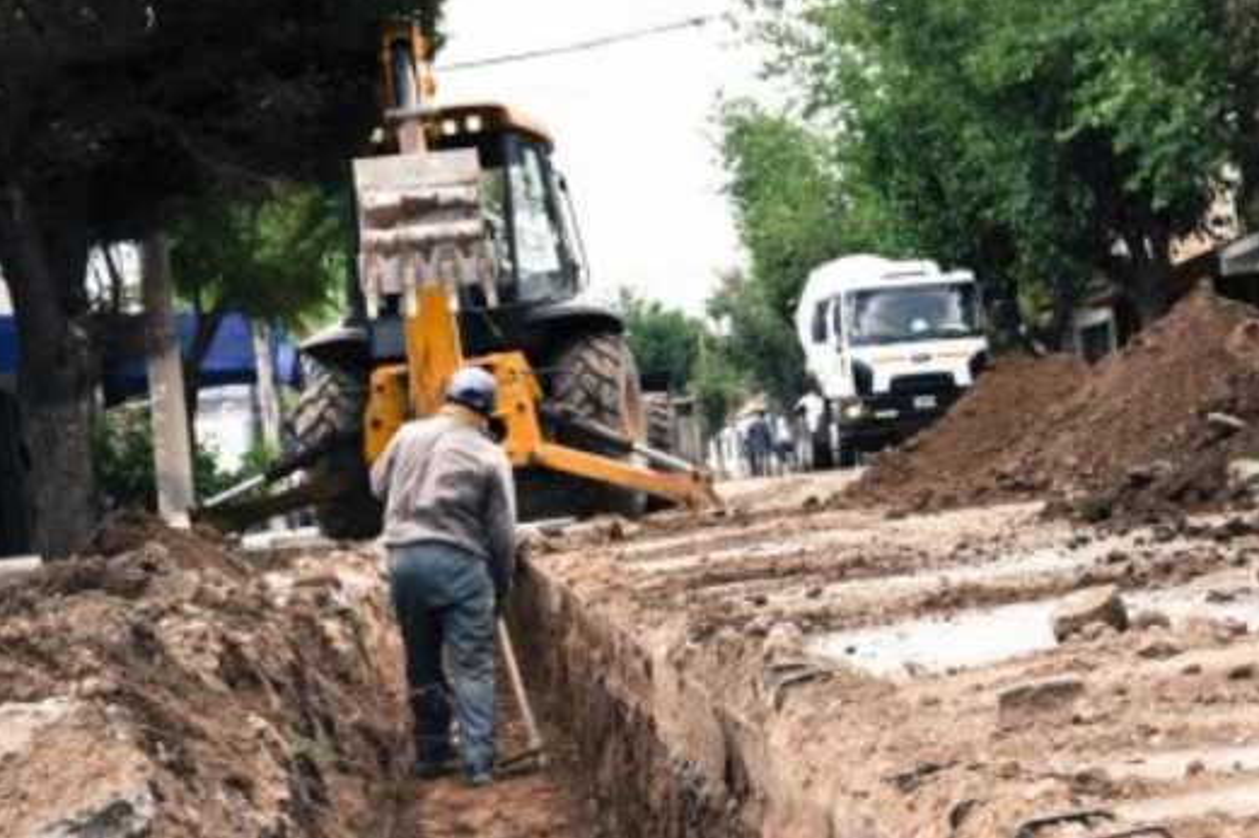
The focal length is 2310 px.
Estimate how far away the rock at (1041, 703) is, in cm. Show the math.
Endpoints: (997, 712), (1086, 688)
Real size ≈ 19.7 cm
Size in pixels = √((1086 - 997)² + (712 - 688)²) = 92 px
Depth = focal length · real size / size in pixels = 2310 · 19.7 / 92 = 494.6 cm
